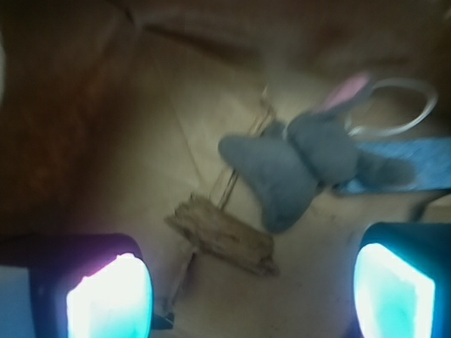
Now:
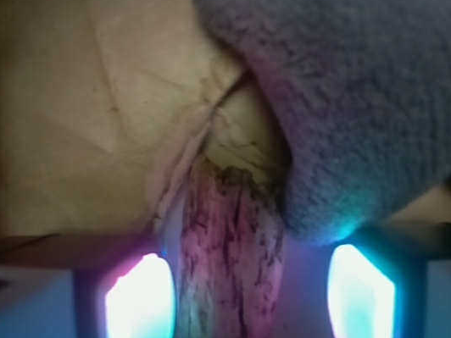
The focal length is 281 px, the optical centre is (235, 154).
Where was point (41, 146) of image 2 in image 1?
[172, 188]
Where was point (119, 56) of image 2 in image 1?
[198, 151]
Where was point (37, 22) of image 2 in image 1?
[163, 141]
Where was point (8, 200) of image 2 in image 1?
[159, 211]
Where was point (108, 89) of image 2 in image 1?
[195, 163]
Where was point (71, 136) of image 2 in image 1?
[183, 183]
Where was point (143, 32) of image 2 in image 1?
[205, 141]
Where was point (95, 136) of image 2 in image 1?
[192, 181]
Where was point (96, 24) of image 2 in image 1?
[187, 140]
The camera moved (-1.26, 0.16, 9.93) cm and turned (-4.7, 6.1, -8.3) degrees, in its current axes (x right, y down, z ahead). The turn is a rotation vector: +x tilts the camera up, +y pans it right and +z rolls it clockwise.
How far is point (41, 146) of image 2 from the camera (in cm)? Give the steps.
In image 1: (172, 188)
Lens distortion: too large to triangulate
Estimated depth ≈ 6.1 cm
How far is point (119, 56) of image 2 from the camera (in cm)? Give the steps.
In image 1: (198, 151)
Lens distortion: small
Corrected for the turn = (198, 151) rotated by (4.7, -6.1, 8.3) degrees = (169, 120)
Disparity in y = 120 - 56 = 64 px
Pixels from centre = 120 - 154 = -34 px
Depth = (focal length · move down - pixels from centre · move ahead) / disparity = (281 · 0.16 - (-34) · 9.93) / 64 = (44.96 - (-337.62)) / 64 = 382.58 / 64 = 6.0 cm
